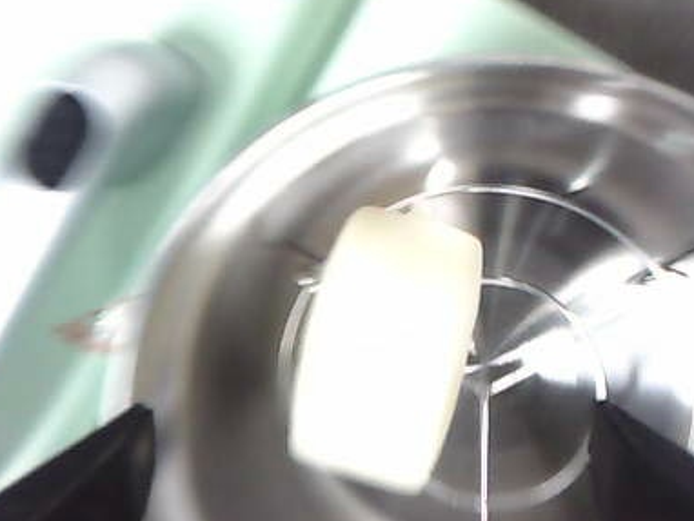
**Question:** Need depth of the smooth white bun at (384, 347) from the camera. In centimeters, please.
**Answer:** 18

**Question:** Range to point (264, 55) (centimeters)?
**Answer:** 21

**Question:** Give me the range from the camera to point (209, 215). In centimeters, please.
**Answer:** 16

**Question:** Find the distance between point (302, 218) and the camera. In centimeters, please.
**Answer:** 17

